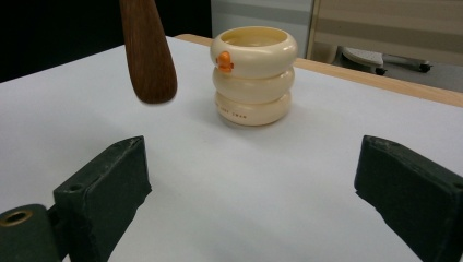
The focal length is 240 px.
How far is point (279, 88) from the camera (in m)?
0.27
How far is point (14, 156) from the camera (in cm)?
27.5
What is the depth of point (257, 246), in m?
0.18
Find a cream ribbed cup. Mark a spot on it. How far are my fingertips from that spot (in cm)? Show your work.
Where the fingertips would meet: pixel (249, 144), depth ≈ 11.2 cm
Cream ribbed cup: pixel (253, 76), depth ≈ 25.6 cm
Forward = object depth - fingertip depth = 25.6 - 11.2 = 14.4 cm
Right of the fingertips ≈ 1.6 cm
Down from the fingertips ≈ -6.5 cm
Distance = sqrt(forward^2 + right^2 + down^2) = sqrt(14.4^2 + 1.6^2 + (-6.5)^2) = 15.9 cm
